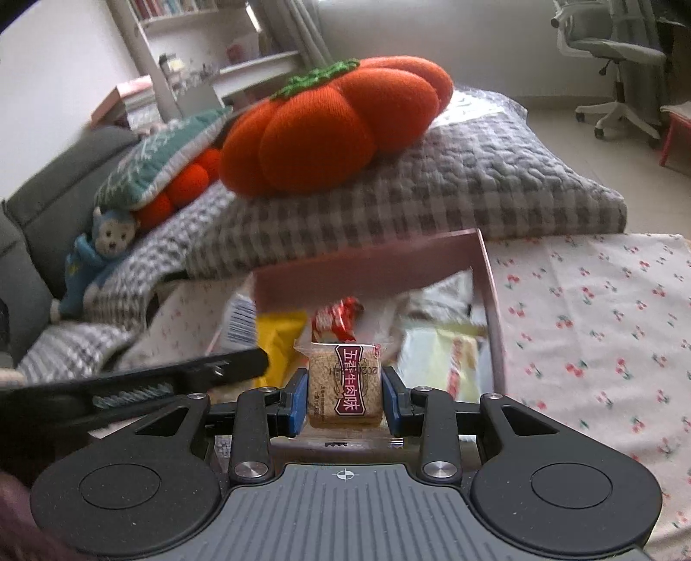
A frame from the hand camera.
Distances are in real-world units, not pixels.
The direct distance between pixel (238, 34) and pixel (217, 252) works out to 215.0 cm.
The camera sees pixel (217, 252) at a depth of 45.2 cm.
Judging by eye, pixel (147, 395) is 9.6 cm from the camera.
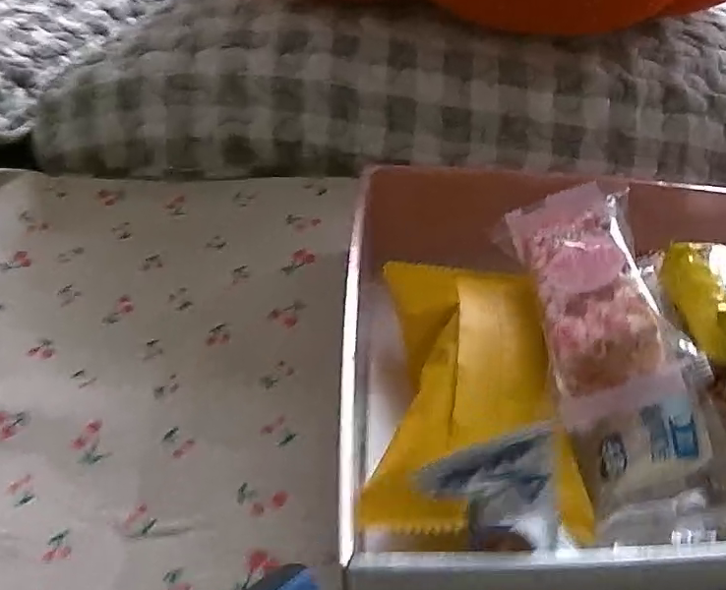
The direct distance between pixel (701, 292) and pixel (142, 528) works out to 21.2 cm.
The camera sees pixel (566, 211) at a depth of 26.4 cm.
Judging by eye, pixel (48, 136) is 40.1 cm from the camera.
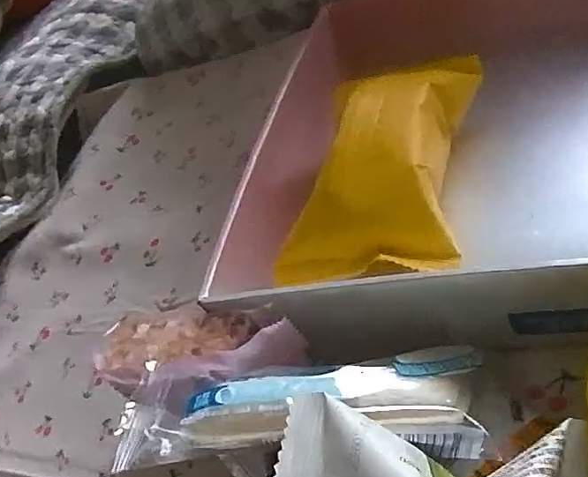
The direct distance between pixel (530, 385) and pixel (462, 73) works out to 14.8 cm.
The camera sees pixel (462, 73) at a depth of 28.3 cm.
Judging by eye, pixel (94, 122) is 51.1 cm from the camera.
